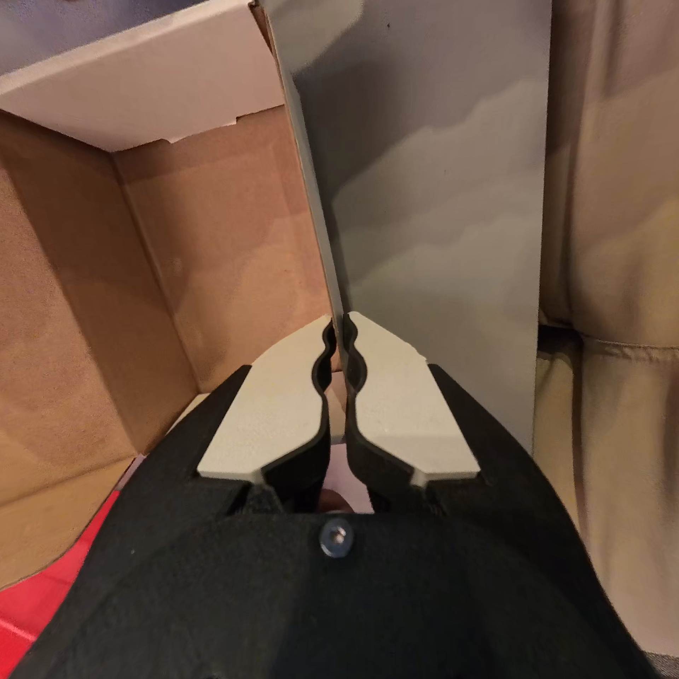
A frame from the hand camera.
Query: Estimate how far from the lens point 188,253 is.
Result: 17.3 cm
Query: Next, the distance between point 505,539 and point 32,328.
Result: 18.8 cm
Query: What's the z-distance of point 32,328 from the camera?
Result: 12.7 cm
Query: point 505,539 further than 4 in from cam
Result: no
